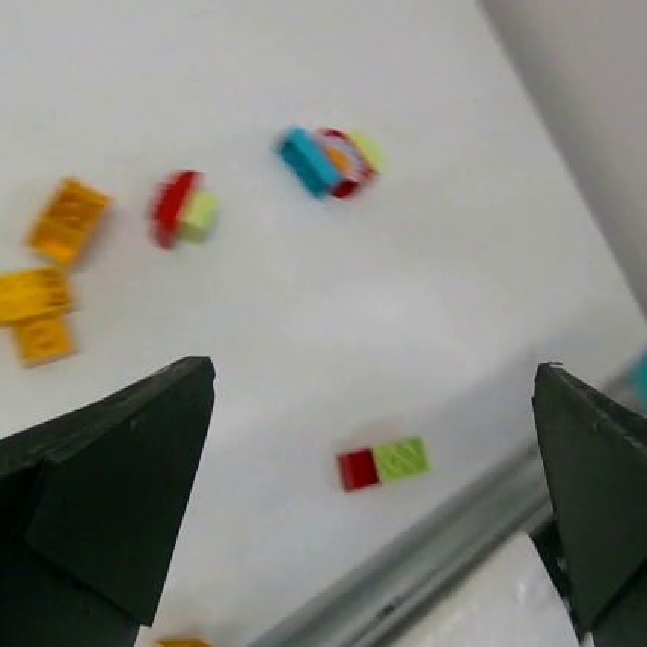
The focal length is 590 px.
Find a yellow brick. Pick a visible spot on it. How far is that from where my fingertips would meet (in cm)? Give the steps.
Where the fingertips would meet: pixel (369, 375), depth ≈ 14.9 cm
Yellow brick: pixel (29, 294), depth ≈ 40.3 cm
Ahead = object depth − fingertip depth = 40.3 − 14.9 = 25.4 cm
Right of the fingertips ≈ -24.4 cm
Down from the fingertips ≈ -2.6 cm
Straight-line distance = √(ahead² + right² + down²) = √(25.4² + (-24.4)² + (-2.6)²) = 35.3 cm
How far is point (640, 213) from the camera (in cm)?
79.9
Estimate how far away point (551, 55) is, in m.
0.82
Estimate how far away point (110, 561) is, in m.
0.10
